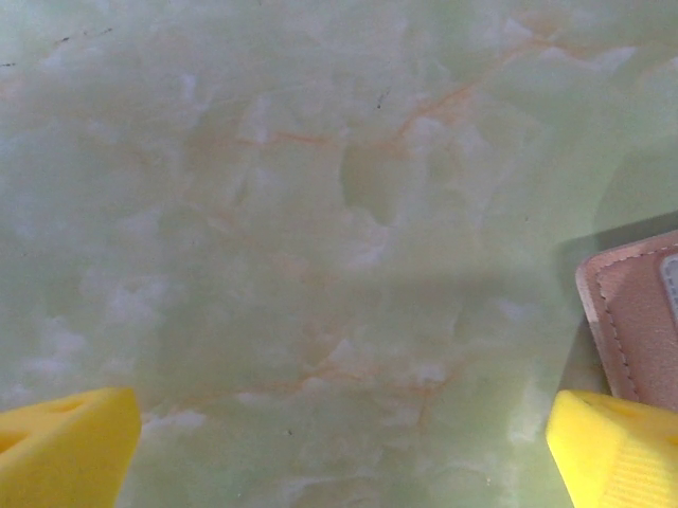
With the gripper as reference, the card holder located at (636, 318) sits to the right.
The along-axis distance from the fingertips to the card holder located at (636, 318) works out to 0.7 cm.
